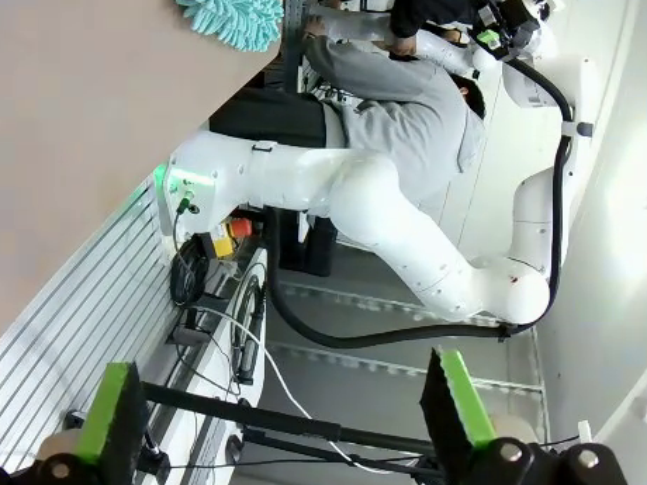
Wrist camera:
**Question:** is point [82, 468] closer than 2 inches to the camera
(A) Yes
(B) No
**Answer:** (B)

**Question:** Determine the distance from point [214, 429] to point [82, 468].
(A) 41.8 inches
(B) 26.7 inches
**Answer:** (A)

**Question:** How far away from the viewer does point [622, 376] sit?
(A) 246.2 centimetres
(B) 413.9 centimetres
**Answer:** (A)

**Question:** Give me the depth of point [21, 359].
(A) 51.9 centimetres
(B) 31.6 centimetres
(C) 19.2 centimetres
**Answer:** (A)

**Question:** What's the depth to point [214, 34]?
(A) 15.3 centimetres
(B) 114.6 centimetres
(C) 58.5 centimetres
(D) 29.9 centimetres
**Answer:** (C)

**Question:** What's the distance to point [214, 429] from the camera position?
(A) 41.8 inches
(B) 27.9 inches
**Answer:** (A)

